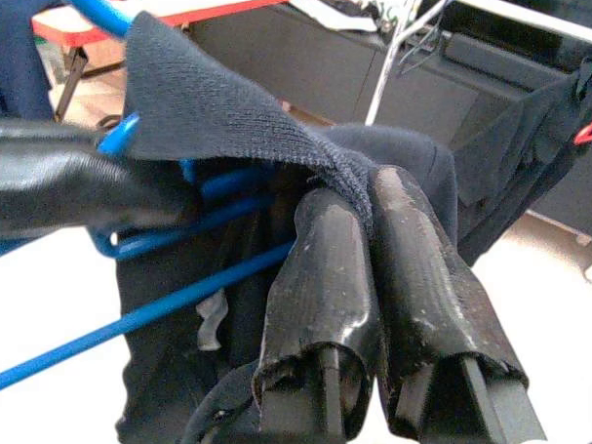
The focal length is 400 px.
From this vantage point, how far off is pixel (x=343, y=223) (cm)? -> 6.7 centimeters
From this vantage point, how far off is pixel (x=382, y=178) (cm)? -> 8.8 centimeters
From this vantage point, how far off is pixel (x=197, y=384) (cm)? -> 15.5 centimeters
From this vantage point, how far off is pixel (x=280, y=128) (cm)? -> 8.1 centimeters
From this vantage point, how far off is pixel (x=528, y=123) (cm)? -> 80.6 centimeters
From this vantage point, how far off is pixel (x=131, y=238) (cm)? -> 11.6 centimeters
